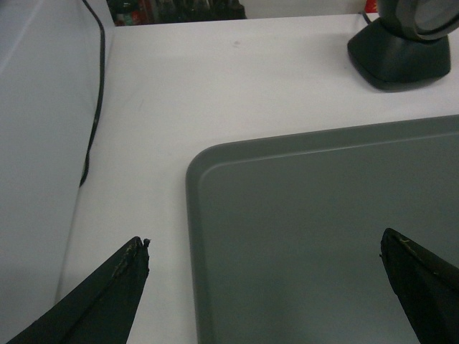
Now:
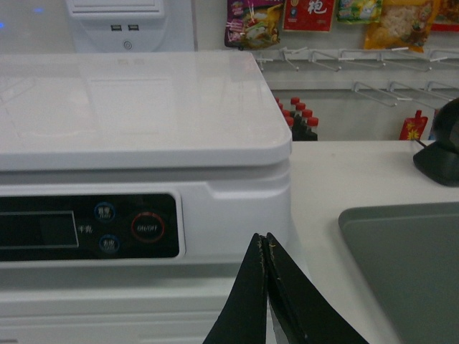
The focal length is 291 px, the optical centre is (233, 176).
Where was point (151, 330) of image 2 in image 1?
out of view
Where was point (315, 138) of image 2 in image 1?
[241, 14]
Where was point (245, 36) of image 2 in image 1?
out of view
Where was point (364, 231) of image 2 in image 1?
[233, 179]
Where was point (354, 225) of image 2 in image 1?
[220, 170]
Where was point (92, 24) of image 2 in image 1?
out of view
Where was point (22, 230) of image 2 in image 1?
out of view
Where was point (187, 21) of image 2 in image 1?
out of view
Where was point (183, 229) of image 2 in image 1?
out of view
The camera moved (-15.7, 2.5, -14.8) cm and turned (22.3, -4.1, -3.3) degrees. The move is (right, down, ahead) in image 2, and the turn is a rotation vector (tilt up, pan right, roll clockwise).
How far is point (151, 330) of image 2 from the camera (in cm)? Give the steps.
Same point in image 1: out of view, so can't triangulate
Depth by eye ≈ 20.5 cm
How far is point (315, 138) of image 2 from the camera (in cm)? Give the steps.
Same point in image 1: (241, 14)
Lens distortion: small
Without the rotation = (241, 14) rotated by (-22.3, 4.1, 3.3) degrees = (265, 142)
Parallax in x = 265 - 315 = -50 px
Pixels from centre = 265 - 233 = 32 px
Depth = (focal length · move right - pixels from centre · move ahead) / parallax = (291 · (-15.7) - 32 · (-14.8)) / (-50) = (-4568.7 - (-473.6)) / (-50) = -4095.1 / (-50) = 81.9 cm
